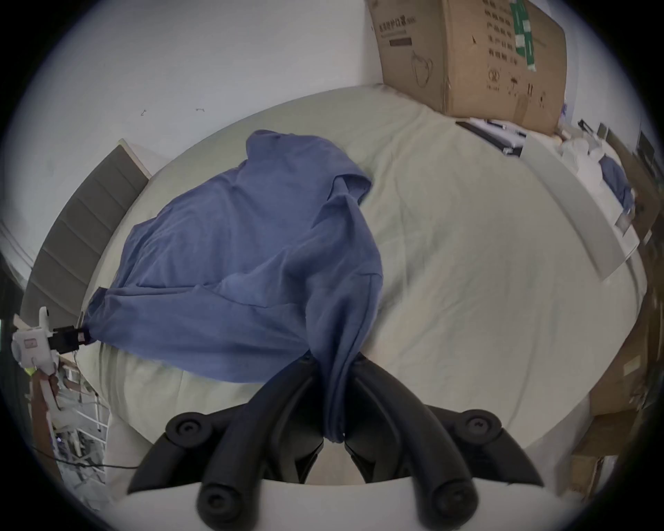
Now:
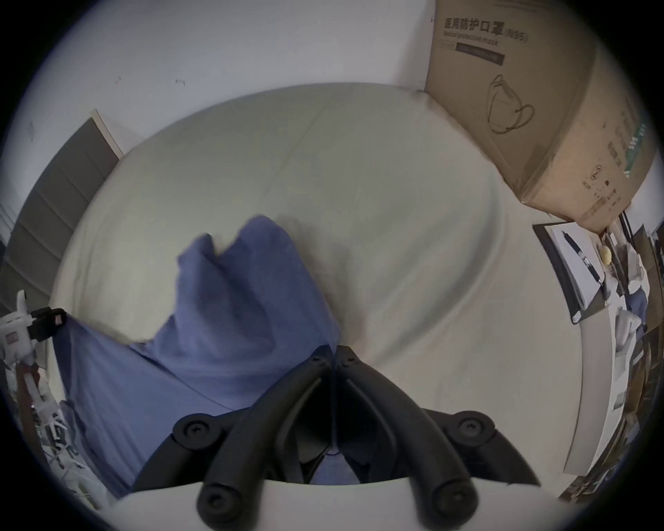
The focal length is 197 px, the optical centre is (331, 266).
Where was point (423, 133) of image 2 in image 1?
[375, 103]
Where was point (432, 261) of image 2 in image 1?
[375, 136]
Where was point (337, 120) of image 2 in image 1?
[322, 109]
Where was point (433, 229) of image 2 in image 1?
[375, 129]
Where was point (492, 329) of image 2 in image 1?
[418, 150]
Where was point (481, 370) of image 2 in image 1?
[416, 161]
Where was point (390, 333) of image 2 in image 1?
[356, 154]
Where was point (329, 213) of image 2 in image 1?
[322, 135]
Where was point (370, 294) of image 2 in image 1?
[345, 147]
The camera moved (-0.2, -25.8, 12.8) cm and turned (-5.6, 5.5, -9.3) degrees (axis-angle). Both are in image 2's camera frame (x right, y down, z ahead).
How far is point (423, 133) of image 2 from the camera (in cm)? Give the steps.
In image 1: (375, 103)
Lens distortion: too large to triangulate
Depth ≈ 28.6 cm
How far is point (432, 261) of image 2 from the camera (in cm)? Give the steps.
In image 1: (375, 136)
Lens distortion: too large to triangulate
Depth ≈ 17.3 cm
